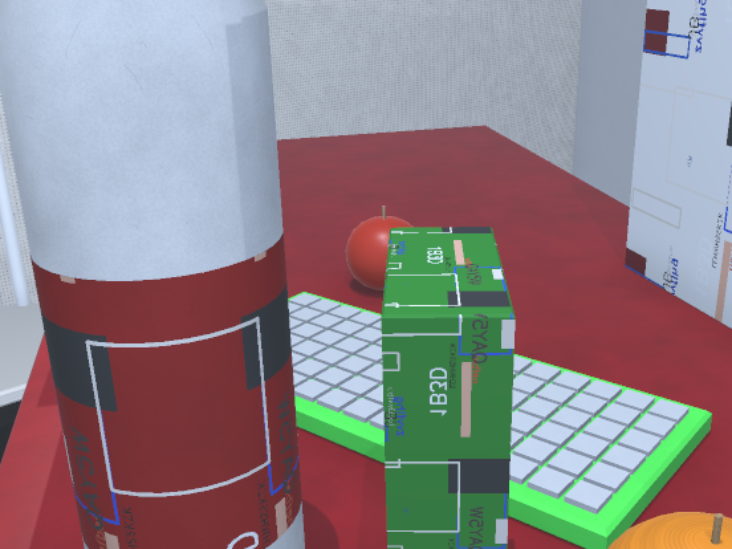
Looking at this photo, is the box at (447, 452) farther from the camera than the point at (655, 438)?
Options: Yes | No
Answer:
No
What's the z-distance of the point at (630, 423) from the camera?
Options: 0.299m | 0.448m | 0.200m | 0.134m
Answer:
0.448m
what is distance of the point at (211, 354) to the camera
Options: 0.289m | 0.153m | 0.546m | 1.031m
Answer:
0.289m
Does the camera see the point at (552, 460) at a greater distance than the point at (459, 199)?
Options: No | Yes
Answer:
No
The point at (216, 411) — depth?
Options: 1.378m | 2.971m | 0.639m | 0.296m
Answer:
0.296m
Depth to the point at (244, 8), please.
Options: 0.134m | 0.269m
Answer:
0.269m
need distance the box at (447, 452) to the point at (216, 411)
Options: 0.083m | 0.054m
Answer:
0.083m
